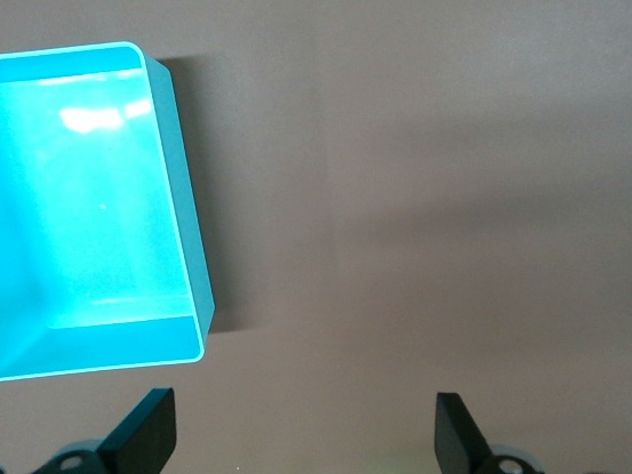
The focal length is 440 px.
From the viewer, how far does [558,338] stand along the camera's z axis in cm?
58.2

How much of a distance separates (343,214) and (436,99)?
16.9 centimetres

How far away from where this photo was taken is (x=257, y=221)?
542 millimetres

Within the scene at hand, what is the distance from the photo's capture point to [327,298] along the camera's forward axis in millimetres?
569

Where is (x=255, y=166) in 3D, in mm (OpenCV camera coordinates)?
(-70, -83, 524)

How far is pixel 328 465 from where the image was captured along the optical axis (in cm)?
64.0

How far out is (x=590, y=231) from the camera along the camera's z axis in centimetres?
54.2

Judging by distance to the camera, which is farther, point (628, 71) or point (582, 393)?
point (582, 393)

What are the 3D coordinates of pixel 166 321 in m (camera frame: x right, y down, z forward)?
(-0.191, 0.109, 0.571)

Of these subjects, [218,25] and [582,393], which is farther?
[582,393]

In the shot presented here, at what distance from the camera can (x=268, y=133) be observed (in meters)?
0.514

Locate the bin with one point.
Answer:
[184,210]

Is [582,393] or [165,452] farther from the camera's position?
[582,393]

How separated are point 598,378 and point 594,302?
12.1cm

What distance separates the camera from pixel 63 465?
105mm

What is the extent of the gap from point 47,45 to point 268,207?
292 millimetres

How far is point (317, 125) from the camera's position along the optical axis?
511 mm

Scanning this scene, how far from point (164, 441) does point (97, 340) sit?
0.465m
